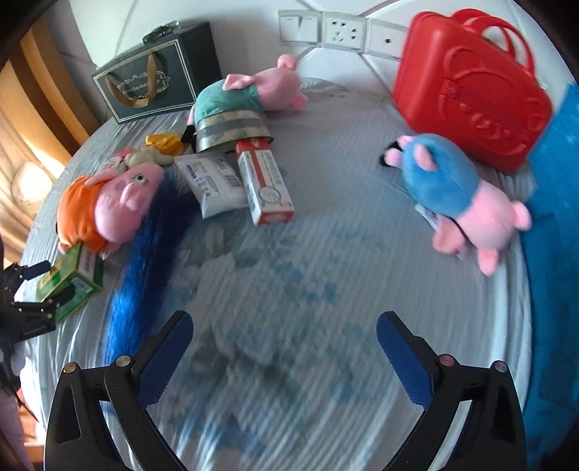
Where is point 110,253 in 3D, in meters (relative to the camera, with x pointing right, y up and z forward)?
(-0.244, -0.009, 0.242)

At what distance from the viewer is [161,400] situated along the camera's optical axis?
0.173 metres

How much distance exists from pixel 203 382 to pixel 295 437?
108mm

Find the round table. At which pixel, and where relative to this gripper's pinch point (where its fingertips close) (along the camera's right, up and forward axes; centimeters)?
[289,253], offset (0.4, 2.9, 10.7)

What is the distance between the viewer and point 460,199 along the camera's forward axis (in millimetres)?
185

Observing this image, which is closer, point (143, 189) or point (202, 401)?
point (202, 401)

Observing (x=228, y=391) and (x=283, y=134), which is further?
(x=283, y=134)

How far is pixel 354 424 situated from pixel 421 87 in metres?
0.432

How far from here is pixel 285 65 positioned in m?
0.262

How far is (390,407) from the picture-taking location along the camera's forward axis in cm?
16.3

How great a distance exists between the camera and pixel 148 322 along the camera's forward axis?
203 millimetres

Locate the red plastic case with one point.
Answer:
(469, 91)

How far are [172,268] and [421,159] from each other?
0.966ft

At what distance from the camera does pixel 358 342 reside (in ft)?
0.640

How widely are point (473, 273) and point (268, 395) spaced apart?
0.925 feet

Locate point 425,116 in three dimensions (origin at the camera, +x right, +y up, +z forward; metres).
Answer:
(0.218, 0.202, 0.251)

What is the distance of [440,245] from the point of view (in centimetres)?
22.2

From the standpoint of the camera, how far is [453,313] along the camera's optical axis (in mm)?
195

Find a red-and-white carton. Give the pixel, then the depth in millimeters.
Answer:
(266, 184), 239 millimeters

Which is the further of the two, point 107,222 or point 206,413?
point 107,222
